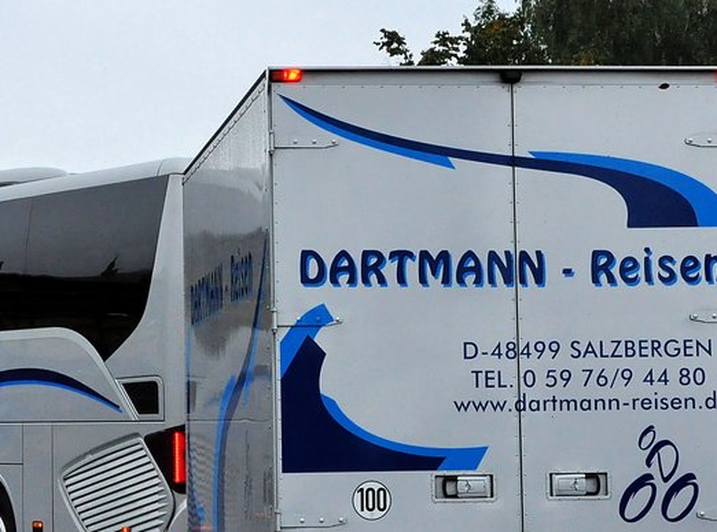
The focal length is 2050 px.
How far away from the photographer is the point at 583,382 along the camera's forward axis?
10.3 meters

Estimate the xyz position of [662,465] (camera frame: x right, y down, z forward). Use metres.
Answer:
(1.53, 1.00, 10.31)

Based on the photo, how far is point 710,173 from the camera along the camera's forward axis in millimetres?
10429

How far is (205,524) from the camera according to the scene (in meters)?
13.2

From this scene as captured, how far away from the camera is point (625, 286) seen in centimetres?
1039

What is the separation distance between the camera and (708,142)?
34.3 feet

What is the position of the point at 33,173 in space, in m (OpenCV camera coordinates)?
(-2.91, -0.83, 18.47)

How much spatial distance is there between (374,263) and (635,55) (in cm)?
4156

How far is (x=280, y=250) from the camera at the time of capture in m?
10.3

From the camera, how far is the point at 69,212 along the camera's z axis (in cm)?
1716

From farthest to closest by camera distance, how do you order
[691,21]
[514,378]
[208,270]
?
[691,21] > [208,270] > [514,378]

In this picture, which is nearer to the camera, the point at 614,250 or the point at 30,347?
the point at 614,250

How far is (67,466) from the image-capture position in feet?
55.4

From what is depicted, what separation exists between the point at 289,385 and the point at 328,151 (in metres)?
1.19

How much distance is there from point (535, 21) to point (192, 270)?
3927 cm

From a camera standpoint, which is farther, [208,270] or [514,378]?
[208,270]

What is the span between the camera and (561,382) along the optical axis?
33.9ft

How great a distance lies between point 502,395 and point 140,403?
20.9 feet

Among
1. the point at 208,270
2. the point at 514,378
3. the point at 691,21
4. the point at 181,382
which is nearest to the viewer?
the point at 514,378

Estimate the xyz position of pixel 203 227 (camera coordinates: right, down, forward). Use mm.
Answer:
(-970, -243, 12944)

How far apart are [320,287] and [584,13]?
136 feet

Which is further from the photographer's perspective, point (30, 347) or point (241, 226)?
point (30, 347)

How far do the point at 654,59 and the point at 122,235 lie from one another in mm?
35650
